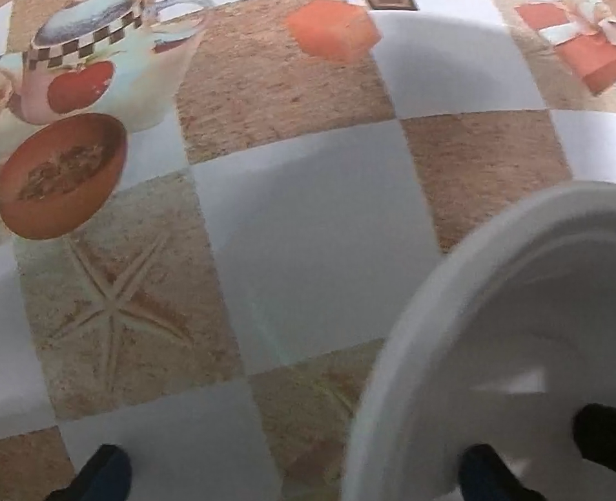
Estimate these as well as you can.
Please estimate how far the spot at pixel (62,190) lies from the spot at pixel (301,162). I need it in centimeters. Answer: 7.4 centimeters.
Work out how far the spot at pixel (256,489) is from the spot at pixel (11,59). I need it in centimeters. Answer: 18.2 centimeters.
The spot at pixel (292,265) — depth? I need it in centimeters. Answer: 10.6 centimeters.
